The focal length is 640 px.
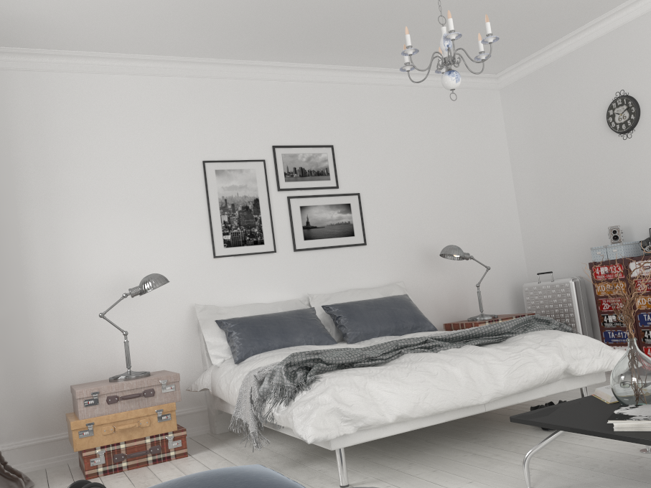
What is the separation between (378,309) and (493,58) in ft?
9.31

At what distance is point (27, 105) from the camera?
4774 mm

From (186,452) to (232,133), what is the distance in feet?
8.59

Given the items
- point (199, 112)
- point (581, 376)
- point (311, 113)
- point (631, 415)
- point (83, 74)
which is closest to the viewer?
point (631, 415)

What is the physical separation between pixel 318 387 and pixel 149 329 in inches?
87.8

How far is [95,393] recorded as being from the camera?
4.04 m

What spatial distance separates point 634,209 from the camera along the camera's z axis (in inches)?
212

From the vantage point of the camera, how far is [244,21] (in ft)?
15.6

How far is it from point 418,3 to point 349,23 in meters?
0.56

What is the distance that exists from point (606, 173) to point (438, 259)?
1.69m

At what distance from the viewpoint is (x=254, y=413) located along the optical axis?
3.46 meters

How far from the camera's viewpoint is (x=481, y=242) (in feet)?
21.0

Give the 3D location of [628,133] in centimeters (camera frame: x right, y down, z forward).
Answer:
(259, -95, 539)

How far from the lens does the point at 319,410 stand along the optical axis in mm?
2906

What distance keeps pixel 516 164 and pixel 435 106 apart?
1.08 metres

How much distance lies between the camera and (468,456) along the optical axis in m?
3.34

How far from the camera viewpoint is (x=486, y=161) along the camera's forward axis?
259 inches

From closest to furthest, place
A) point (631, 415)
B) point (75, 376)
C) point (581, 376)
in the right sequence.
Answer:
point (631, 415), point (581, 376), point (75, 376)

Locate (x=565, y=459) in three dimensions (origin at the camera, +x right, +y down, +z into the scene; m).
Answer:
(1.16, 1.04, 3.05)

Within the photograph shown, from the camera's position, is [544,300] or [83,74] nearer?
[83,74]

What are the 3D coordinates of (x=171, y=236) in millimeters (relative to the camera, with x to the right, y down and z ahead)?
(-1222, -60, 5093)

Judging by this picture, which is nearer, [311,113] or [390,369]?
[390,369]

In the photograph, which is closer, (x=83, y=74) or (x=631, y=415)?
(x=631, y=415)
